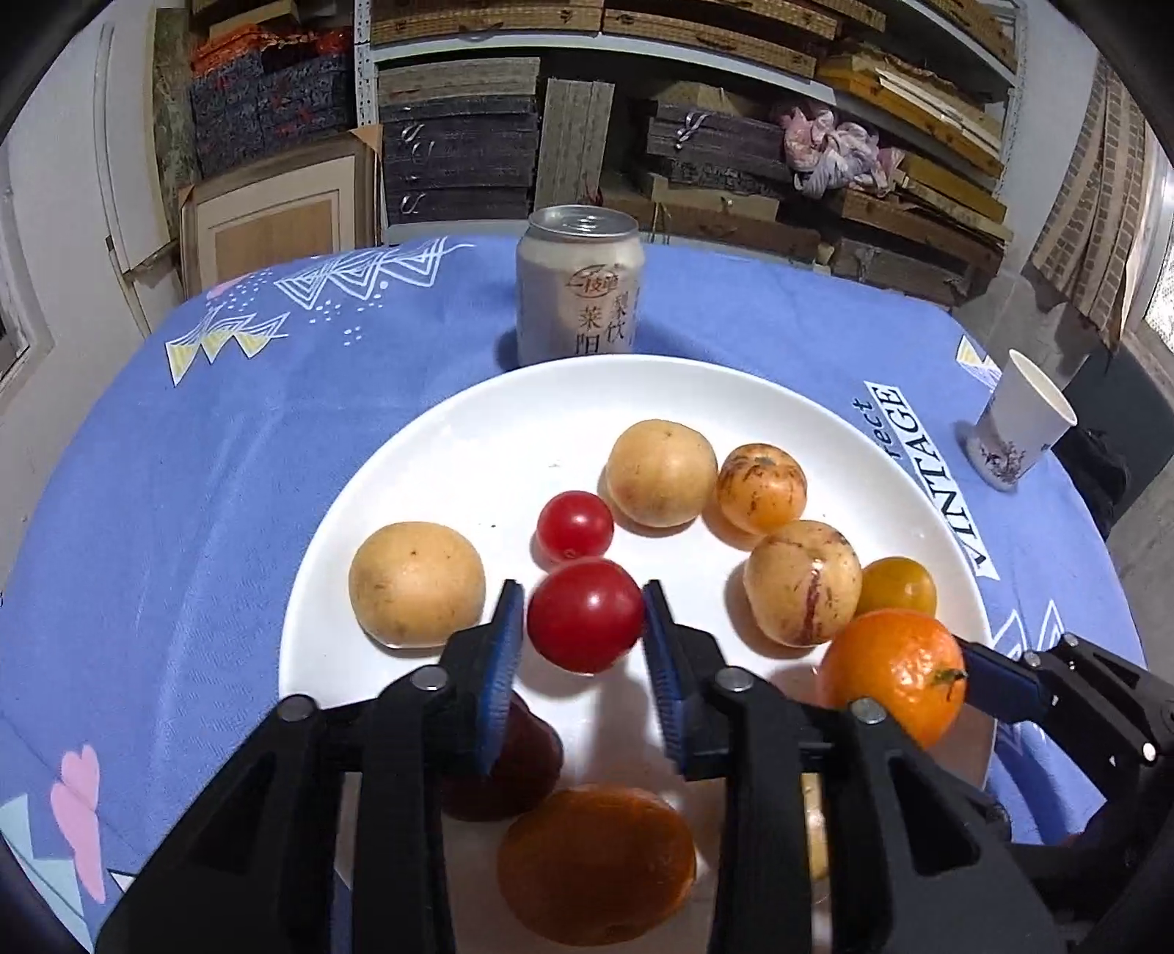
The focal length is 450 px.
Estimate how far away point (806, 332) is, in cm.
30.9
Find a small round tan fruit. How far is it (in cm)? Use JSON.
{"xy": [417, 577], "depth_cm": 12.2}
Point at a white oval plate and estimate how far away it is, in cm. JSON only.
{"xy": [478, 465], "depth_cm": 17.8}
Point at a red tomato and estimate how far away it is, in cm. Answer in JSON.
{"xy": [585, 617], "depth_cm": 10.1}
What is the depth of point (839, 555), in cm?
13.0
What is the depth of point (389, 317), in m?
0.282
